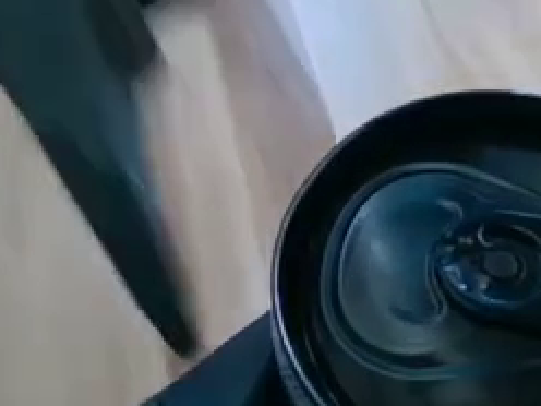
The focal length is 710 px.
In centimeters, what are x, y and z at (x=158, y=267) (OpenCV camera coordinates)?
(-2.0, 1.2, 14.3)

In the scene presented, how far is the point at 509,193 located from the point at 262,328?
0.04m

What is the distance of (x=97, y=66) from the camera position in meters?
0.14

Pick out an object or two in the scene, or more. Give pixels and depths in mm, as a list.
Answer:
- soda can (498, 306): 84 mm

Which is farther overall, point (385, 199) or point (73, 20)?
point (73, 20)

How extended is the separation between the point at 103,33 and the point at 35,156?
21.6 cm

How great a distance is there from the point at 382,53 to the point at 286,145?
7.4cm

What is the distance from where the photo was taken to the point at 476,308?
0.08 meters

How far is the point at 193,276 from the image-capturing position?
0.978 ft

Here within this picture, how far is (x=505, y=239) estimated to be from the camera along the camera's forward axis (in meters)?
0.09

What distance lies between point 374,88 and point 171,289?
0.737ft

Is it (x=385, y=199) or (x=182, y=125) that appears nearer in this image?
(x=385, y=199)

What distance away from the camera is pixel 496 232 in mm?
91

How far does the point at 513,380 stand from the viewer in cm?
8.1

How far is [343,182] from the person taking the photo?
9.9cm

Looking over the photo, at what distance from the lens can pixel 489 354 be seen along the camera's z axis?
83 millimetres

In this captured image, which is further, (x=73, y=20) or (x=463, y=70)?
(x=463, y=70)

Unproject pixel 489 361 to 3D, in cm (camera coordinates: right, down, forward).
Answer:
(2.7, 1.9, 8.3)
